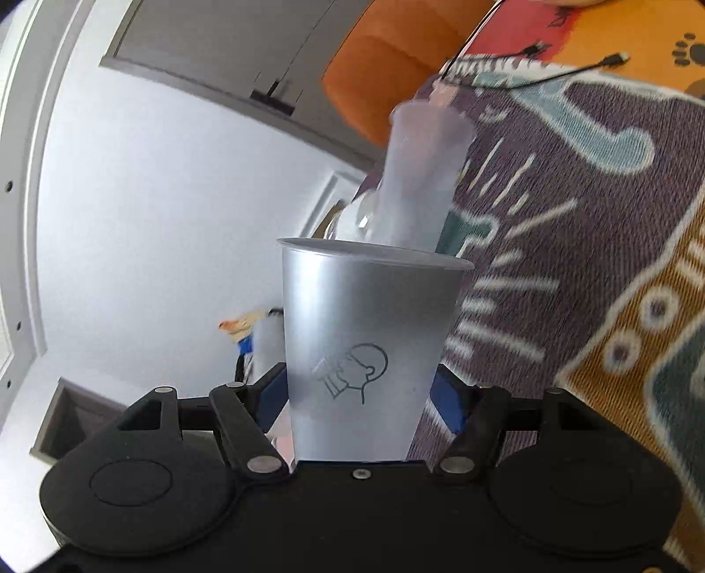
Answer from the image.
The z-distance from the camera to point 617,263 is 13.1 cm.
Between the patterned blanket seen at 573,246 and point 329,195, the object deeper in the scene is point 329,195.
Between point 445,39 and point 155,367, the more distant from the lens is point 155,367.
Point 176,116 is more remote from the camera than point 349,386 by 115.0 cm.
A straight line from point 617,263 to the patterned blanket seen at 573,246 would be 3.3 cm long.
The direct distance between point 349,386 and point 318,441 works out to 3.1 cm.
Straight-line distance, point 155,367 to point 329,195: 178.6 cm.
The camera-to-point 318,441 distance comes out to 11.9 cm.
